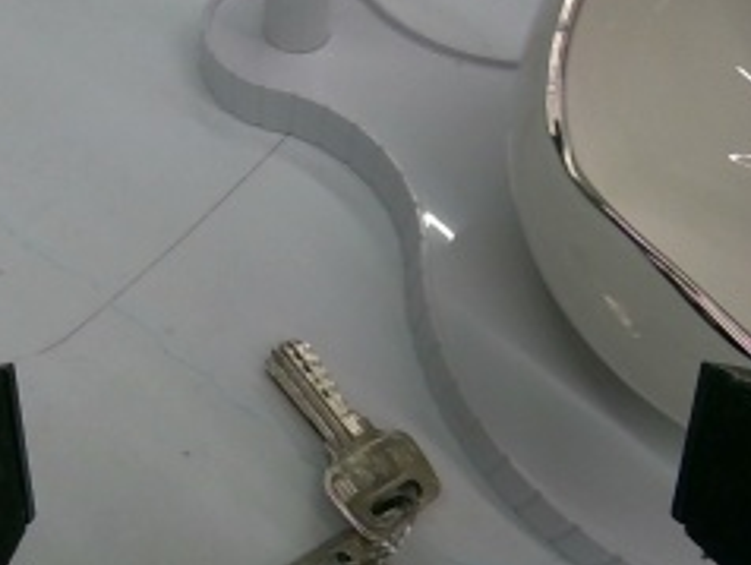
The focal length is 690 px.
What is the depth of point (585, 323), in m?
0.134
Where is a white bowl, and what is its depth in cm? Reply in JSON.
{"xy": [730, 162], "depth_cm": 17.4}
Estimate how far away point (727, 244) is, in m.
0.171
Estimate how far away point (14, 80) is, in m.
0.212
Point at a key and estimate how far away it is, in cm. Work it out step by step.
Position in the image: (383, 481)
Opposite edges: (266, 367), (415, 516)
Apparent size = √((415 - 266)² + (516 - 367)²) = 211 px
Actual size ≈ 5.0 cm
Depth = focal length · actual size / apparent size = 690 · 5.0 / 211 = 16.4 cm
